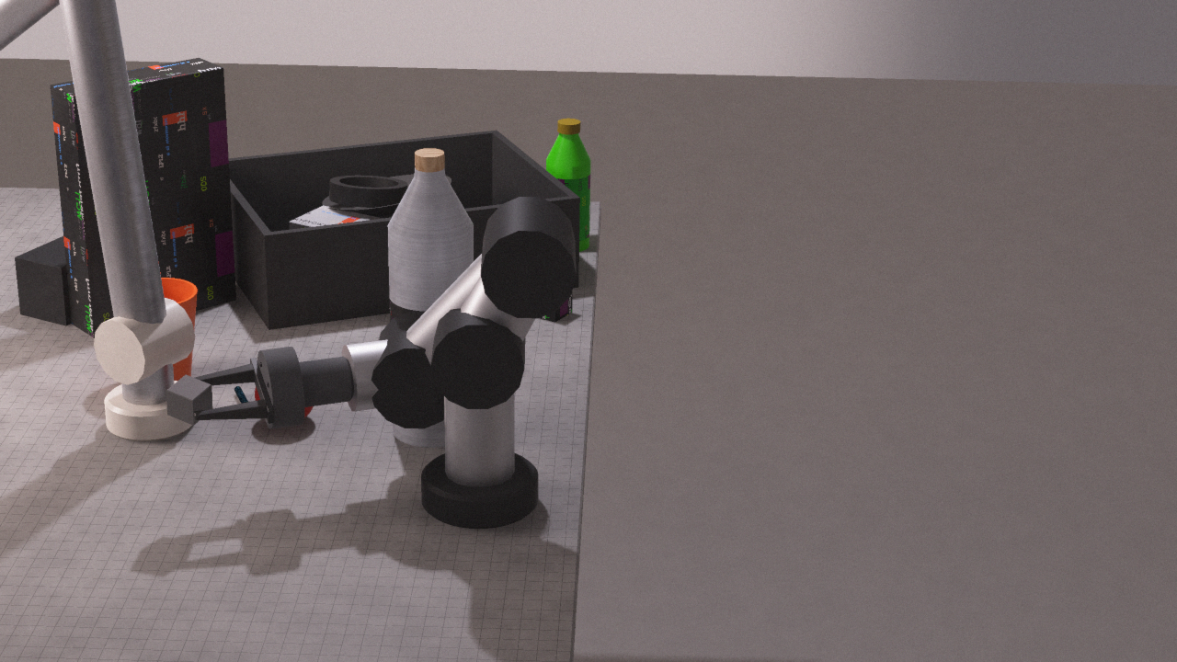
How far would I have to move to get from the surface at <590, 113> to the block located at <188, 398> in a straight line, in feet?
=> 15
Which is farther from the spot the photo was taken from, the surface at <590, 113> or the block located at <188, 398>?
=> surface at <590, 113>
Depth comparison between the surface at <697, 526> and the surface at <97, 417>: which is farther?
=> surface at <697, 526>
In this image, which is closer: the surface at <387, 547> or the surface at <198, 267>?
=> surface at <387, 547>
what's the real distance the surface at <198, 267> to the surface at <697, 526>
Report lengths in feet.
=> 6
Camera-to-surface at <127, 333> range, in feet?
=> 7
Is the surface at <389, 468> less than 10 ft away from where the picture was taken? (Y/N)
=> Y.
